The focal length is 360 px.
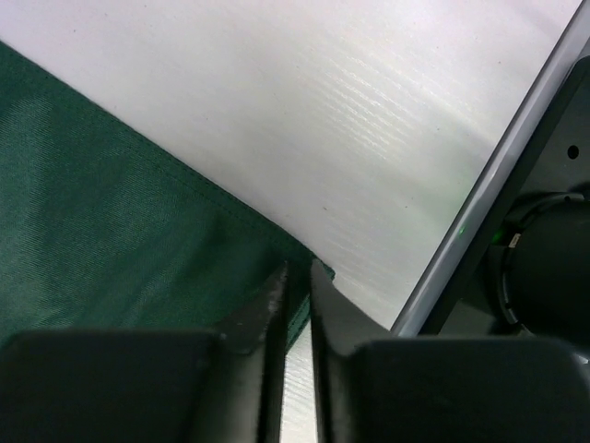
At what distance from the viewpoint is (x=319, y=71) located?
14.4 centimetres

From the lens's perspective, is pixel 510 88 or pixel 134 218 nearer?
pixel 134 218

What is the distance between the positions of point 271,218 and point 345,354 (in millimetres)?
105

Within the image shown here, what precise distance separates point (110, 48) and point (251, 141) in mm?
59

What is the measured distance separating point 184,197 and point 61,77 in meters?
0.06

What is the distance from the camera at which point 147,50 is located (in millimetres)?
130

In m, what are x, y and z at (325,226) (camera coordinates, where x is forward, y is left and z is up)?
(0.150, -0.011, -0.001)

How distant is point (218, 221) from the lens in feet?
0.46

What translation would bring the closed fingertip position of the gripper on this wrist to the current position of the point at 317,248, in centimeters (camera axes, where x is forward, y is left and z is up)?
(0.1, -0.9, 0.8)

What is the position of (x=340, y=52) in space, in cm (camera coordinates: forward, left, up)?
(14.5, -1.6, 6.9)

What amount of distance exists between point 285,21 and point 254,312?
111 millimetres

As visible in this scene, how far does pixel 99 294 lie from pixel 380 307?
0.369 feet

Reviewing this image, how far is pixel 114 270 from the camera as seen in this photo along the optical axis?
132 mm

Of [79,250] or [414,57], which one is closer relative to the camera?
[79,250]

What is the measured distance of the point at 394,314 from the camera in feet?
0.52

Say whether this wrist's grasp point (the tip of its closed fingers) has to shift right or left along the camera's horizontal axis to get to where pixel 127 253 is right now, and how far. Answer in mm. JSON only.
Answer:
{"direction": "left", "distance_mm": 62}

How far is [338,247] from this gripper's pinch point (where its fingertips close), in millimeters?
20

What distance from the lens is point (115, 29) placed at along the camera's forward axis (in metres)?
0.13

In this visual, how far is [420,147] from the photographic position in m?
0.16

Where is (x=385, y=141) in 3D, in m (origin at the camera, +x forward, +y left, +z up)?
(0.152, -0.036, 0.034)

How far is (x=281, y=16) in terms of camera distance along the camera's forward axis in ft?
0.46

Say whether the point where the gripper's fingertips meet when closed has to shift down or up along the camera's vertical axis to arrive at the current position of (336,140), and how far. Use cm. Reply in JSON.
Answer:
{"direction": "up", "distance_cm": 5.2}

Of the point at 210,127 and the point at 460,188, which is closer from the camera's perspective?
the point at 210,127

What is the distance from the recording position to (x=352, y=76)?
5.77 inches

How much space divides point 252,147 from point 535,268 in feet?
0.39
